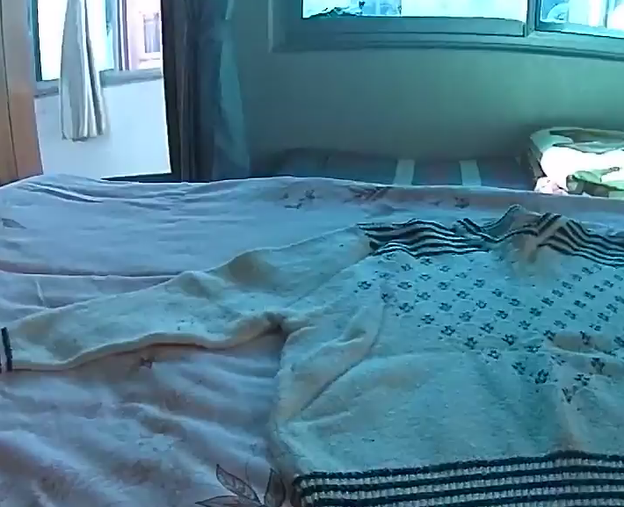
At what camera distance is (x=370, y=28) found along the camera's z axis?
228.6 centimetres

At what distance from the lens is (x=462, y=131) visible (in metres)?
2.293

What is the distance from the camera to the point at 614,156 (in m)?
1.786

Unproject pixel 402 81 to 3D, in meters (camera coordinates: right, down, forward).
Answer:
(0.297, -0.618, 2.273)

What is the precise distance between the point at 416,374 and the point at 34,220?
606 millimetres

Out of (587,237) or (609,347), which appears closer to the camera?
(609,347)

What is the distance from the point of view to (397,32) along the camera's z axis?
2268mm

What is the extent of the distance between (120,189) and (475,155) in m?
1.611

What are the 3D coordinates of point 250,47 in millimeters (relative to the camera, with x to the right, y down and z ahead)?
(-246, -752, 2310)

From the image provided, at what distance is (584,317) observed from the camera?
1.769 ft

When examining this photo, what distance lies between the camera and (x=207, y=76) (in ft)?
7.355

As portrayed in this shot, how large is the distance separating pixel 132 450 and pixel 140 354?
0.129 metres

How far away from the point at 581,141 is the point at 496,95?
1.268ft

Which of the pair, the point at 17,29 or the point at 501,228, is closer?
the point at 501,228

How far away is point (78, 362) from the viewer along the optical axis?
53.3 centimetres

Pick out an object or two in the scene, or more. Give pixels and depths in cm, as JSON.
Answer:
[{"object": "pink floral bedspread", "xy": [53, 456], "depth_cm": 41.4}, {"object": "sweater", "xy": [536, 378], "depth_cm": 45.3}]

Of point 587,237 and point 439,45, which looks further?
point 439,45

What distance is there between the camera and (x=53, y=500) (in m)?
0.372
